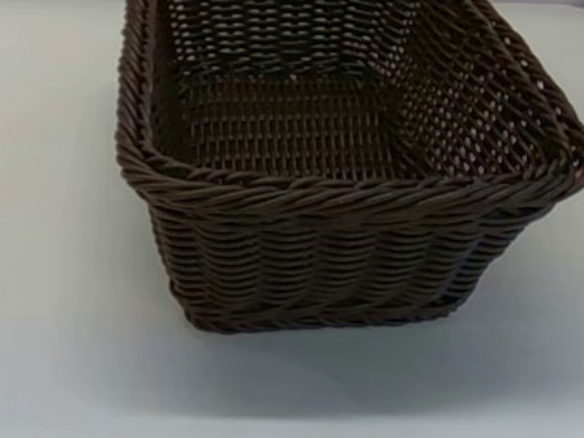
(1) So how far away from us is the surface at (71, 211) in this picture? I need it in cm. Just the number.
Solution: 45.9
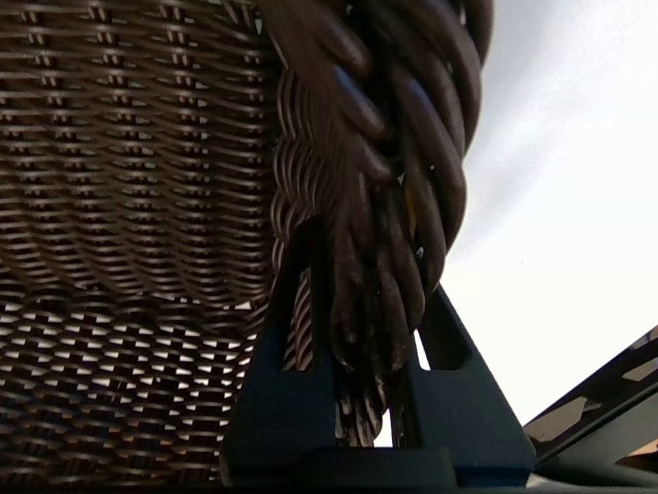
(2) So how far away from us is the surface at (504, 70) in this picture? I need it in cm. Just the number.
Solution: 19.4
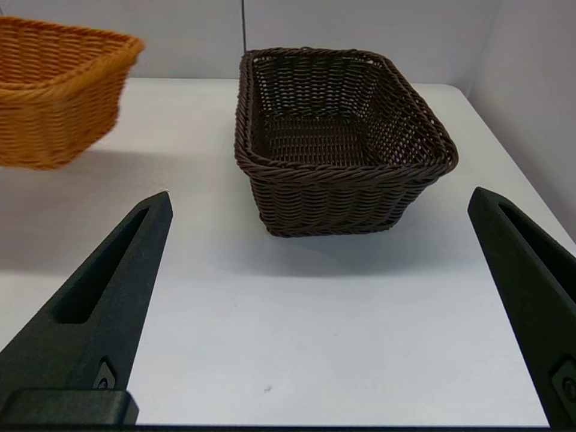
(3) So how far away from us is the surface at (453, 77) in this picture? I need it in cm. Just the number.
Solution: 70.5
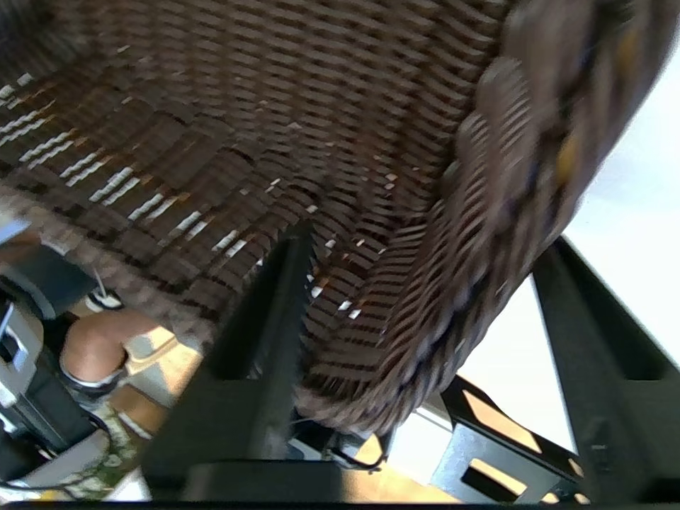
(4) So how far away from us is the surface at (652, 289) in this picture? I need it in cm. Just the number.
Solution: 28.2
